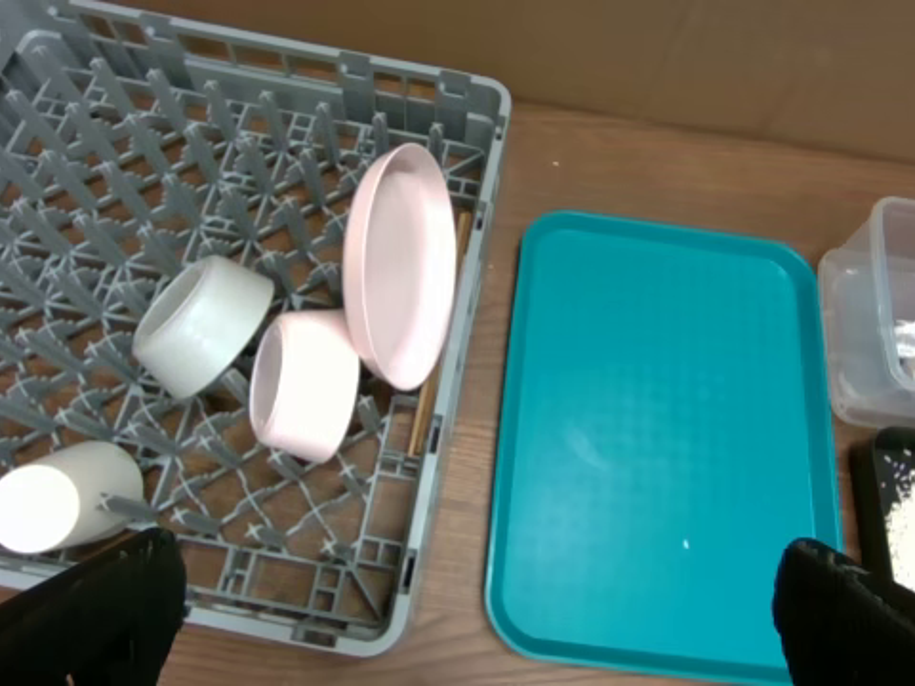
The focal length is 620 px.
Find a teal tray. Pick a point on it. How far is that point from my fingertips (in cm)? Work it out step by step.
Where the fingertips would meet: at (476, 564), depth ≈ 9.5 cm
Teal tray: at (664, 479), depth ≈ 54.9 cm
Forward = object depth - fingertip depth = 54.9 - 9.5 = 45.4 cm
Right of the fingertips ≈ 16.2 cm
Down from the fingertips ≈ 8.5 cm
Total distance = √(forward² + right² + down²) = √(45.4² + 16.2² + 8.5²) = 48.9 cm
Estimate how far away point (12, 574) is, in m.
0.39
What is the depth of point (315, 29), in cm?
64.5
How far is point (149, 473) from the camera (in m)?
0.51
